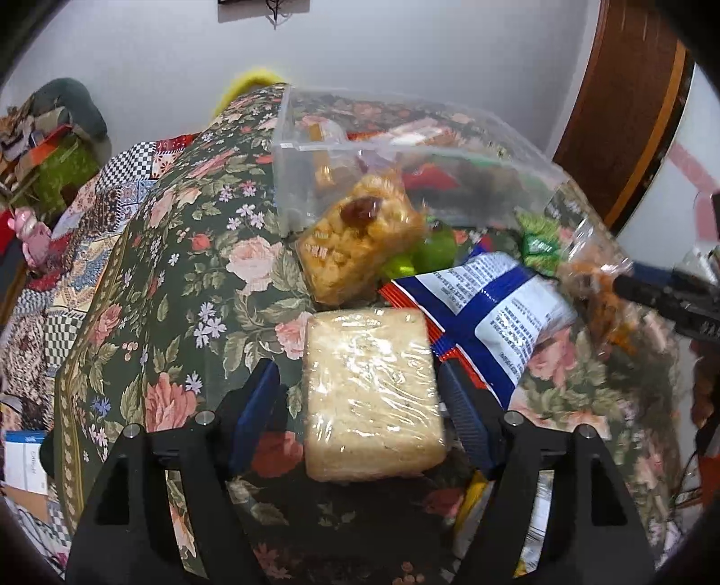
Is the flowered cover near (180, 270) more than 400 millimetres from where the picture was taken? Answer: No
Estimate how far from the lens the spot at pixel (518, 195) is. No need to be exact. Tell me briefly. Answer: Its depth is about 203 millimetres.
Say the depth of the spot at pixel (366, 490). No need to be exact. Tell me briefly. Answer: 108 millimetres from the camera.
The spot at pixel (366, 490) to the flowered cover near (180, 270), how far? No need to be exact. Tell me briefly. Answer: The distance is about 187 millimetres.
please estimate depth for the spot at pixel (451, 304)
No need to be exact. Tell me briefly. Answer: About 136 millimetres from the camera.
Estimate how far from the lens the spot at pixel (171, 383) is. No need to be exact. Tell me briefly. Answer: Estimated at 130 millimetres.
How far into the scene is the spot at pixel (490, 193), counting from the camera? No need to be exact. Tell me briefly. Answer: It's 199 millimetres away.
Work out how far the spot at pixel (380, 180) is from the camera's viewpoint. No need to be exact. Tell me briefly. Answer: It's 144 millimetres away.
